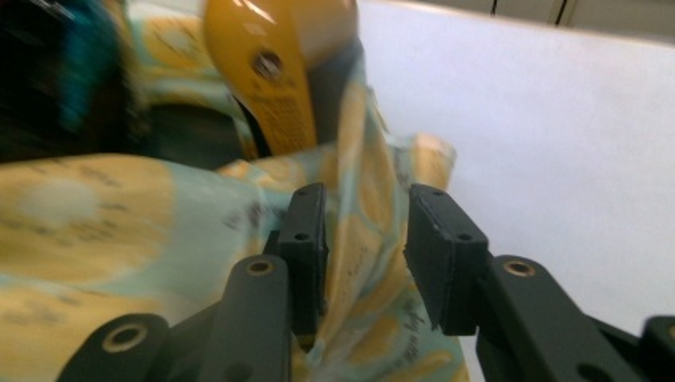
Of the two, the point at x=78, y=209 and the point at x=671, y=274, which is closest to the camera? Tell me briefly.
the point at x=78, y=209

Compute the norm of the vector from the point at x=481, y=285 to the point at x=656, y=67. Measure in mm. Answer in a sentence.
They're about 329 mm apart.

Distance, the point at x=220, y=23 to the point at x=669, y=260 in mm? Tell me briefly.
Straight line: 232 mm.

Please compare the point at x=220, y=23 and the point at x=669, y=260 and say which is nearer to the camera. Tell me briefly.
The point at x=220, y=23.

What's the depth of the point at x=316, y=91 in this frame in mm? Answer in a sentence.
I'd say 114 mm.

